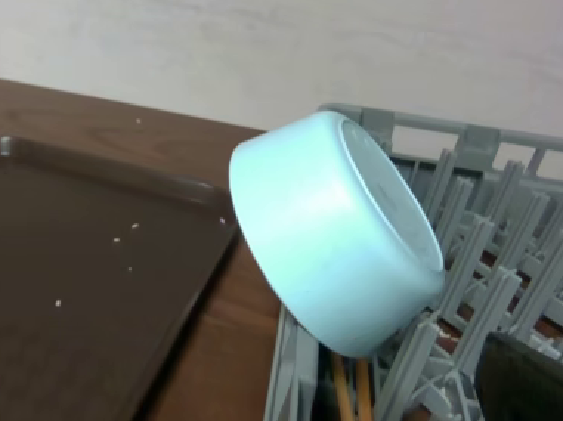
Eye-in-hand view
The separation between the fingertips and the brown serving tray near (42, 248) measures 31.8 cm.
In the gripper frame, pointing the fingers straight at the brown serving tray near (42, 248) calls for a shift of 15.2 cm left and 11.9 cm down.
